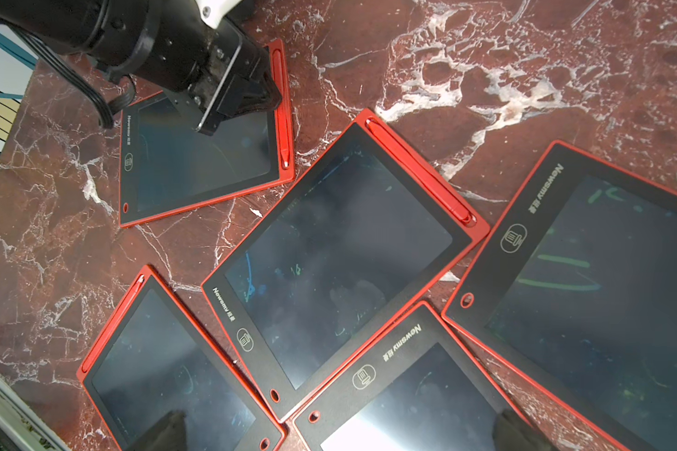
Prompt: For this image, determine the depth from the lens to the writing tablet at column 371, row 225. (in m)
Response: Maybe 0.258 m.

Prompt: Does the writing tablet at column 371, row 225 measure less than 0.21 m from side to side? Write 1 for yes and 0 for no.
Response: 1

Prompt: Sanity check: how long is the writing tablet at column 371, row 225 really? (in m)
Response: My estimate is 0.224 m.

